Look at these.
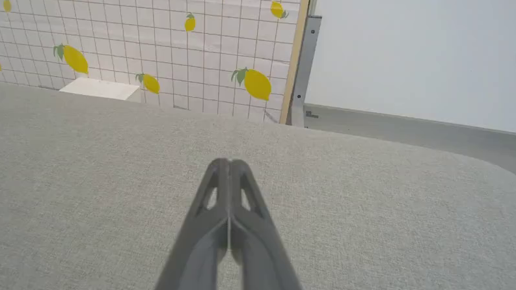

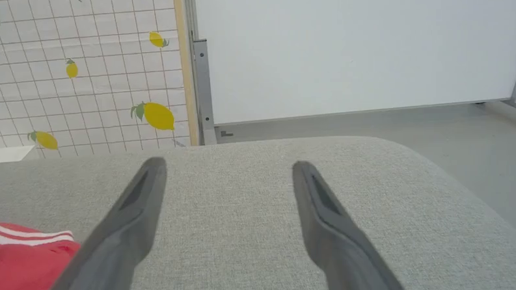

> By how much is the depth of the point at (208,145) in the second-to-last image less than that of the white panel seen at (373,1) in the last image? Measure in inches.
25.4 inches
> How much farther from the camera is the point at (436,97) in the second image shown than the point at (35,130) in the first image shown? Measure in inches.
34.6 inches
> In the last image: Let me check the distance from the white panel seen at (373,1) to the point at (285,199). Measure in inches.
Approximately 36.7 inches
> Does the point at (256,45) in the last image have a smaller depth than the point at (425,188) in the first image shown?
Nope
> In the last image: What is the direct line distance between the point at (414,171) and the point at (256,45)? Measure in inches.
Approximately 30.2 inches
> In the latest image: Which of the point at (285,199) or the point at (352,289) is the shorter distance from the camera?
The point at (352,289)
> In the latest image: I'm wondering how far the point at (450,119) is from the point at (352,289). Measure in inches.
Approximately 58.7 inches
